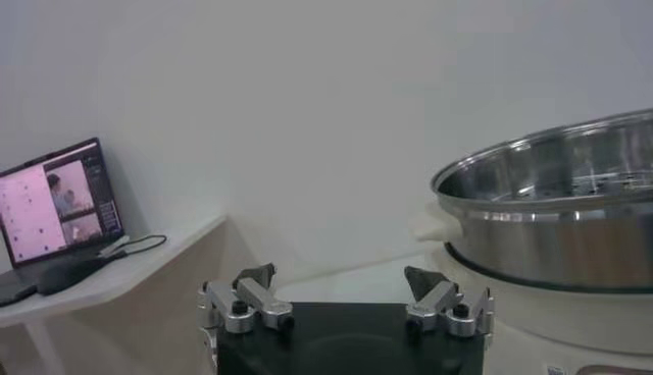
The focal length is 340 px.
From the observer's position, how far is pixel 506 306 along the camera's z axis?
1.002 ft

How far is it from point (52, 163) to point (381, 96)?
2.595 feet

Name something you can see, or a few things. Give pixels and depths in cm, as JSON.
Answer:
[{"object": "round shiny steel steamer", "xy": [556, 204], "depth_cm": 23.6}]

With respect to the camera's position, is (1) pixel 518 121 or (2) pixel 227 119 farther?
(2) pixel 227 119

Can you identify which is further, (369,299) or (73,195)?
(73,195)

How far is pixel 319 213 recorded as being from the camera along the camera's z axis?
753 millimetres

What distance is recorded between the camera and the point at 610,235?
0.226 metres

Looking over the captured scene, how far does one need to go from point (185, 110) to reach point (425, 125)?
1.734ft

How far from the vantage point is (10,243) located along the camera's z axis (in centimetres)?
84.9

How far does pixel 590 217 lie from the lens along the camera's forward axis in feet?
0.747

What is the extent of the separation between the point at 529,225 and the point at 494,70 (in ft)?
1.601

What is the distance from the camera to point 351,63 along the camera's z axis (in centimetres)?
68.2

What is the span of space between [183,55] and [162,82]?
7.7cm

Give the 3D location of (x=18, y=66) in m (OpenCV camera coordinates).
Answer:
(-0.740, -0.292, 0.796)

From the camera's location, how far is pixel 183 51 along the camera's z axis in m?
0.730

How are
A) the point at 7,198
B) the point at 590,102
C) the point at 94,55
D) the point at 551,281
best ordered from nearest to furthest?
the point at 551,281 < the point at 590,102 < the point at 94,55 < the point at 7,198

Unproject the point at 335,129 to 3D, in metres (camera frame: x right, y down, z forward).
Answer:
(0.015, -0.125, 0.713)

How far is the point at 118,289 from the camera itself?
18.05 inches
